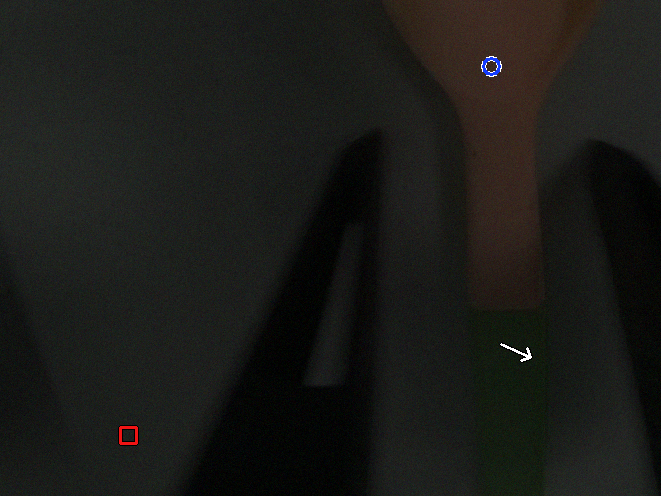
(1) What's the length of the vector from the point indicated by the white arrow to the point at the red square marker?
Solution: 0.095 metres.
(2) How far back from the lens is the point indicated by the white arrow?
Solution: 0.129 metres.
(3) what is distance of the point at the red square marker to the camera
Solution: 0.174 metres.
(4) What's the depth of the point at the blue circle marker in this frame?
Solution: 0.096 metres.
